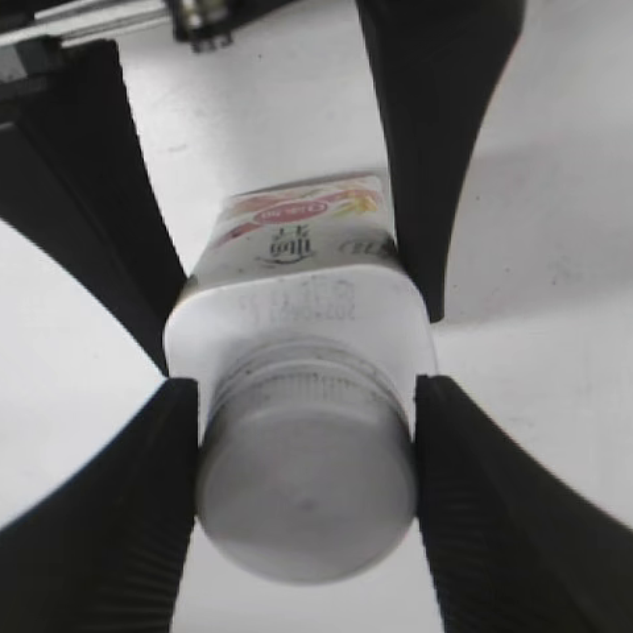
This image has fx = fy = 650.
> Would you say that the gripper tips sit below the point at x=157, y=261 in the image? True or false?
True.
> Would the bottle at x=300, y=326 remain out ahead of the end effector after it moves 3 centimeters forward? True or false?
False.
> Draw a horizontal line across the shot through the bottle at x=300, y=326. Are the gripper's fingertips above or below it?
Below.
